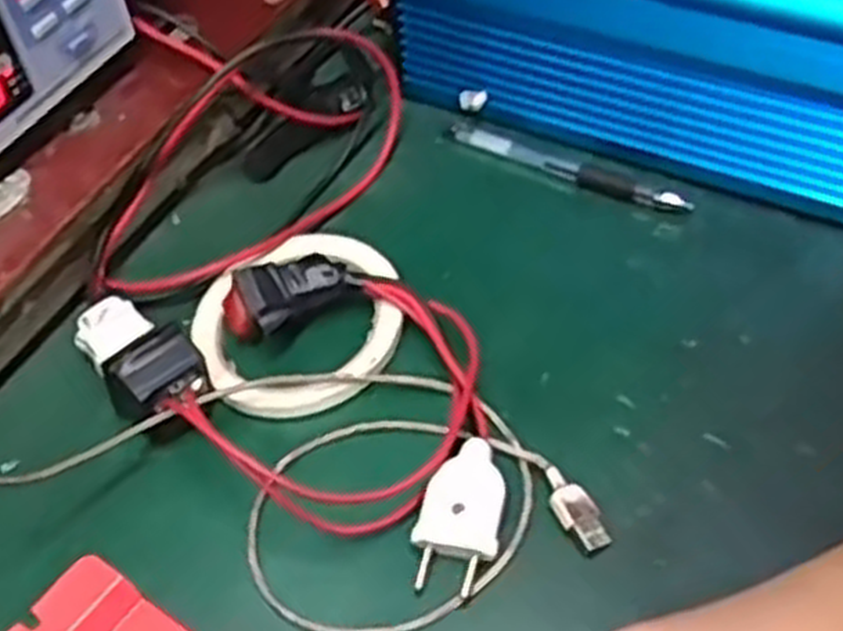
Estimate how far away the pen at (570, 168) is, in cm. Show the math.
Edge pixels: (448, 129), (692, 210)
Real size across the line of sight ≈ 13.1 cm
Apparent size = √((692 − 448)² + (210 − 129)²) = 257 px
Focal length ≈ 1060 px
Depth = focal length × real size ÷ apparent size = 1060 × 13.1 ÷ 257 = 54.0 cm
